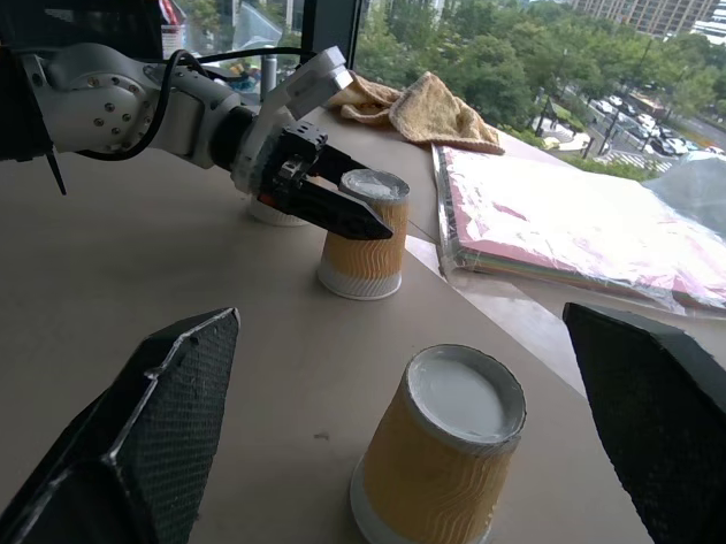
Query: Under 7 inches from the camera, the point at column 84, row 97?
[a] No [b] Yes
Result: [a]
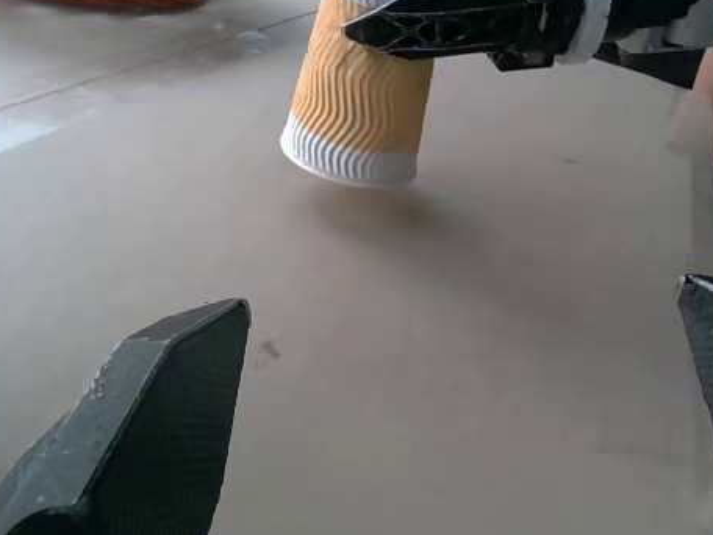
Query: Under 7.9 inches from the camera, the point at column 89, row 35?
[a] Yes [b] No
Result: [b]
